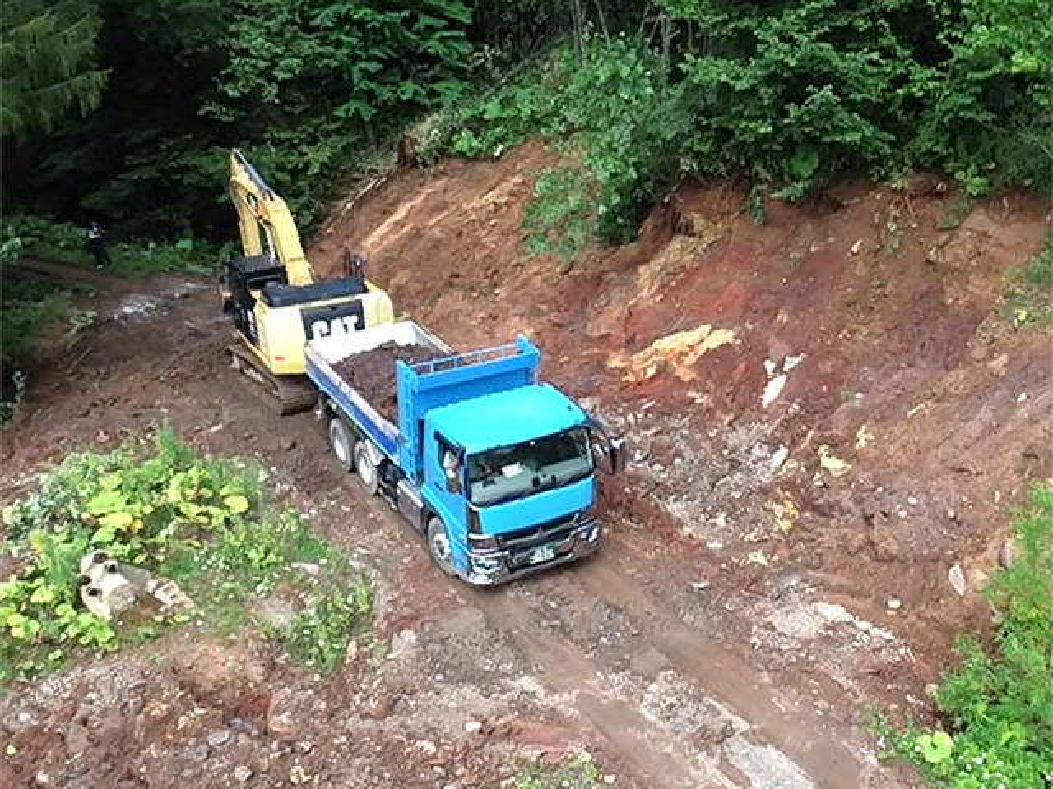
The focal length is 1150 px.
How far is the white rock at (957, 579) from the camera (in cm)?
1174.2
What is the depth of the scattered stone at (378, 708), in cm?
1112.5
